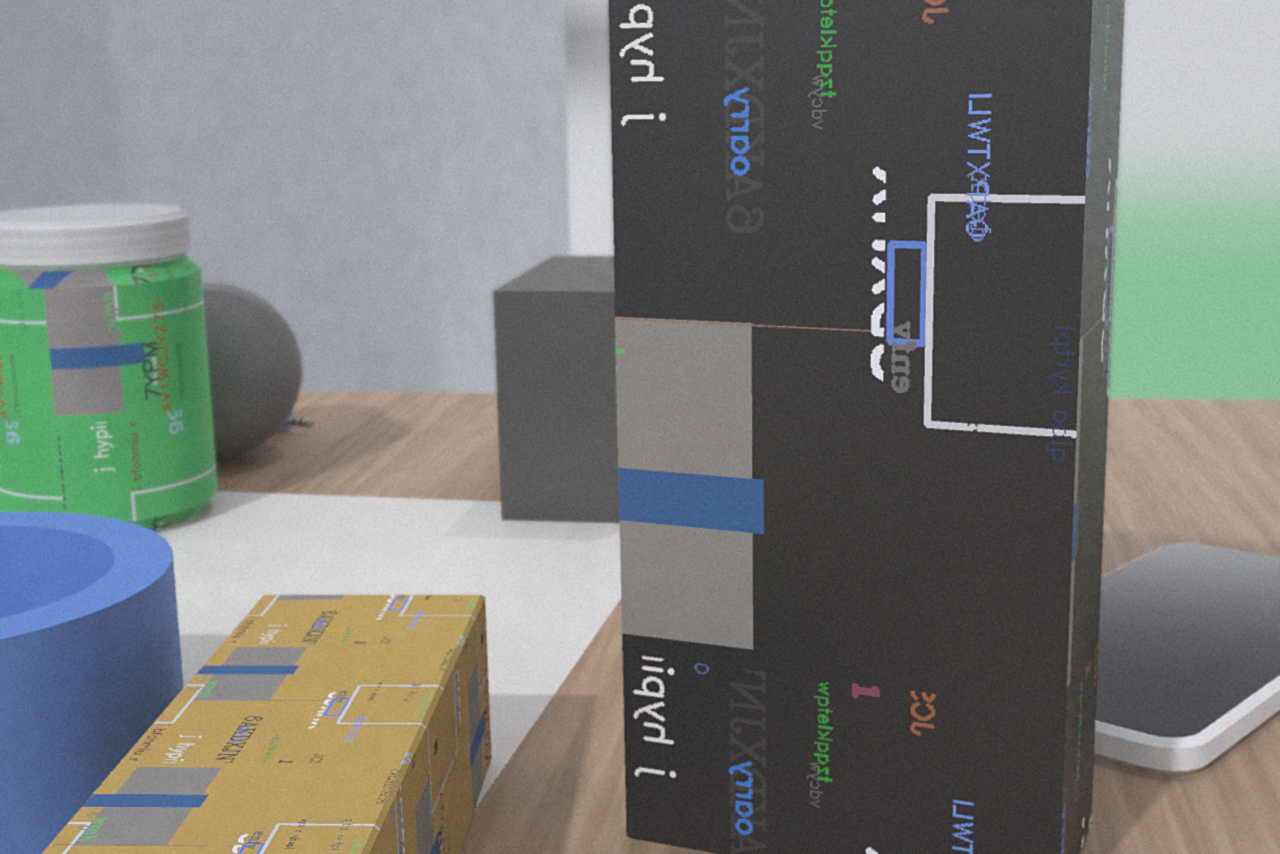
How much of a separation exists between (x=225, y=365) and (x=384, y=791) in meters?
0.379

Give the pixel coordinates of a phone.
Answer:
(1186, 655)

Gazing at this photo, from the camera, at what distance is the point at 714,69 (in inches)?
11.60

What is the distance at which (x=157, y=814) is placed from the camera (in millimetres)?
260

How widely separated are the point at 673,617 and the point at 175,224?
0.962 feet

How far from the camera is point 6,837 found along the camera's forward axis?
1.039 feet

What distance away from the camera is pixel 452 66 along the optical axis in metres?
5.142

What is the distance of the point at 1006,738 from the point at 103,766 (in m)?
0.170

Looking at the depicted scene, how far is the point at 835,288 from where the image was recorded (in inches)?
11.58

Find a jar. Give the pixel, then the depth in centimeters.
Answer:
(103, 365), 53.2 centimeters

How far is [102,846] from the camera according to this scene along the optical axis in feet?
0.820

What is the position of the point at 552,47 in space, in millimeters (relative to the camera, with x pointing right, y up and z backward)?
(-285, 1237, -5597)

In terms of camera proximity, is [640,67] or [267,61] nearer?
[640,67]

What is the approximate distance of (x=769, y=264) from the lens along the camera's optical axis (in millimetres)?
298

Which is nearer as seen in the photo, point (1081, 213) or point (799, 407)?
point (1081, 213)

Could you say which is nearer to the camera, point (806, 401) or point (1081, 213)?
point (1081, 213)

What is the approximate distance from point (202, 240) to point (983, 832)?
420.9 cm

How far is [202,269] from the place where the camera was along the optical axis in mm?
4323

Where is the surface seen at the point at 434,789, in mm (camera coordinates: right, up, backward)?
(-36, -64, -301)
